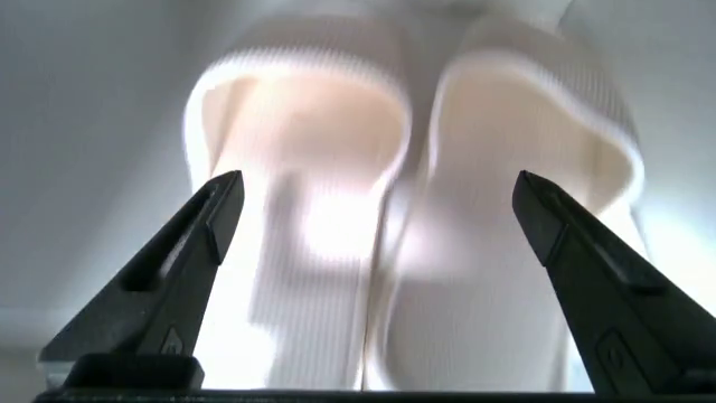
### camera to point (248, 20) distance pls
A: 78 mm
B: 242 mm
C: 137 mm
B

